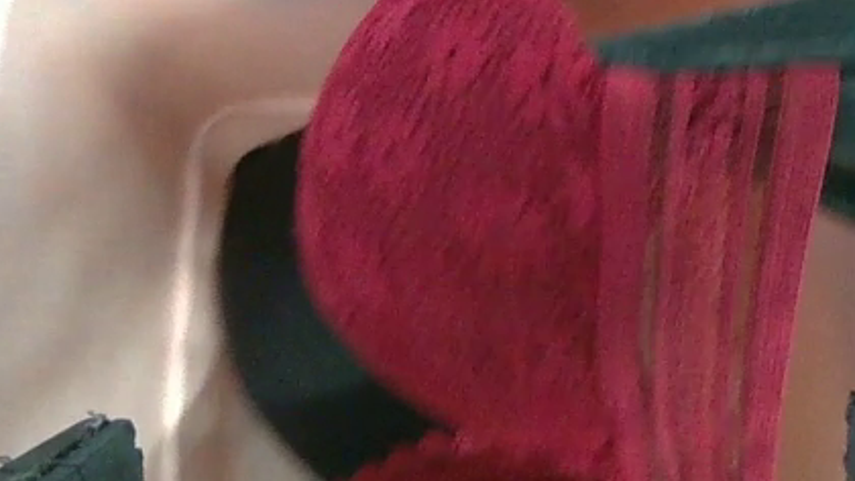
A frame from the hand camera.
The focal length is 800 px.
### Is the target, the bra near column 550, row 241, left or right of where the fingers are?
Right

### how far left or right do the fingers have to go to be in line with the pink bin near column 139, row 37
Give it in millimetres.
98 millimetres to the left

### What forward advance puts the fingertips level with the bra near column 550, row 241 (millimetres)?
~42 millimetres

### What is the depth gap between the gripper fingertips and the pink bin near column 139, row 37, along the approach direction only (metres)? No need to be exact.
~0.15 metres

